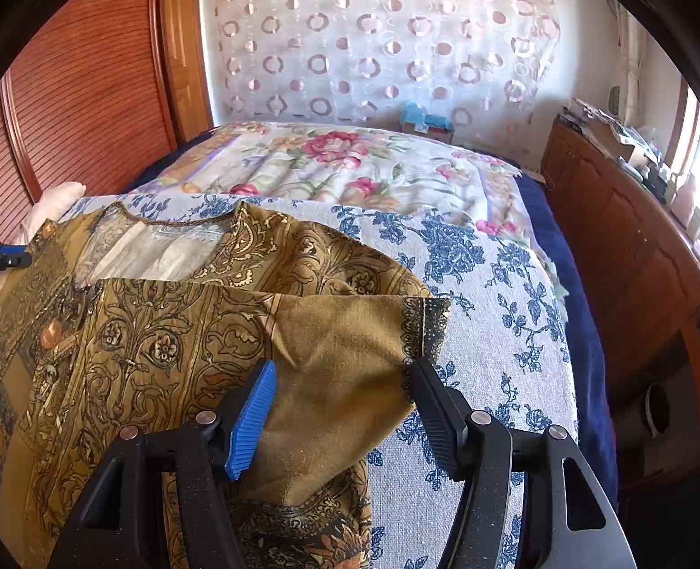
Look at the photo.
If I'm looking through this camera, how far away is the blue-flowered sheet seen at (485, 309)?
~149 millimeters
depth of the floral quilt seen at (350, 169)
~807 millimeters
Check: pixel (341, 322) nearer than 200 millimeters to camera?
Yes
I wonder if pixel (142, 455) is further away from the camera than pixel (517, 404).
No
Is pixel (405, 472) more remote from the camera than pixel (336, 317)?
No
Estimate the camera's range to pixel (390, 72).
~1356 millimeters
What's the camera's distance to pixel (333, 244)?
~168 millimeters
